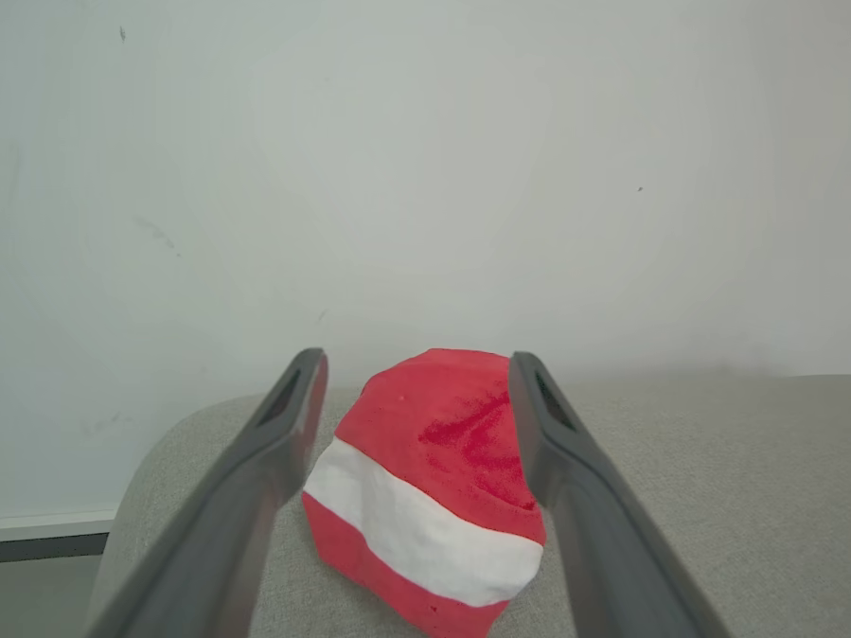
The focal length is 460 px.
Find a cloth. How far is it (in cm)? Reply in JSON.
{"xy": [417, 499], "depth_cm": 21.2}
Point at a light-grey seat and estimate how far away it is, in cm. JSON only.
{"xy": [838, 504], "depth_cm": 33.2}
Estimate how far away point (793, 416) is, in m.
0.444
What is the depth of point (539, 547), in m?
0.217
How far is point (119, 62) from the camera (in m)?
0.358
